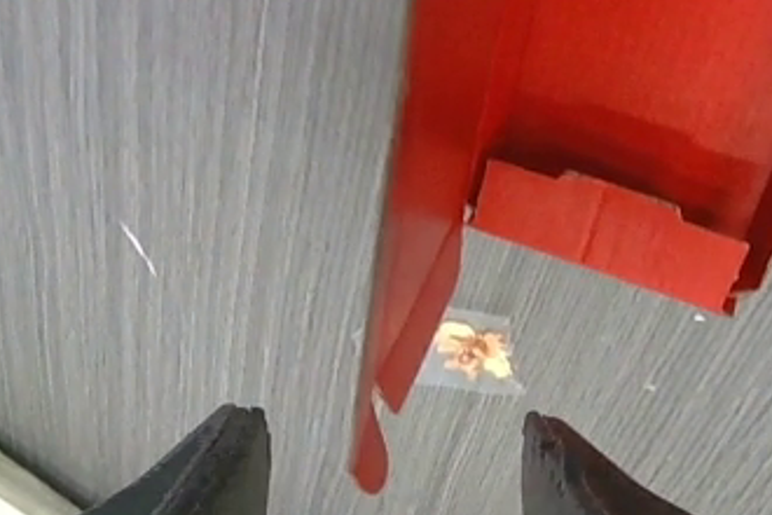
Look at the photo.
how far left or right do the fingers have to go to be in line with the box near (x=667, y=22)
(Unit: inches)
Best guess: 2.7 in to the right.

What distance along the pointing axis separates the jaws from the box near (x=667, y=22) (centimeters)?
The box near (x=667, y=22) is 12.5 cm ahead.

